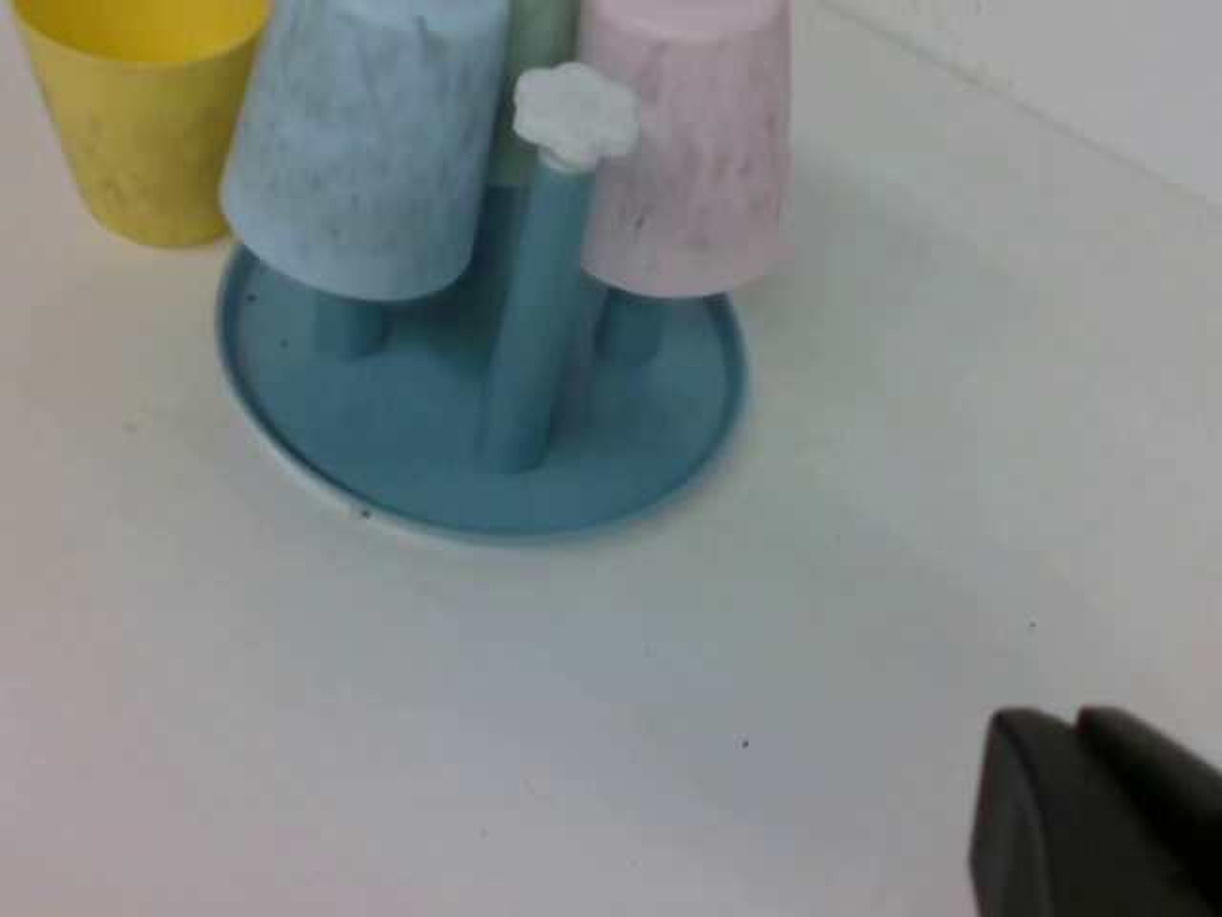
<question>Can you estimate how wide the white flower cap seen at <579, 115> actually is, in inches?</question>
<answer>Roughly 1.2 inches.</answer>
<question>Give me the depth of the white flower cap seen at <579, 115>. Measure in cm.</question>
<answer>28.2 centimeters.</answer>
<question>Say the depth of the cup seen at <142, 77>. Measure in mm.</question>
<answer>Roughly 356 millimeters.</answer>
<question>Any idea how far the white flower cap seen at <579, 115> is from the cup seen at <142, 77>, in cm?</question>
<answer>About 15.8 centimeters apart.</answer>
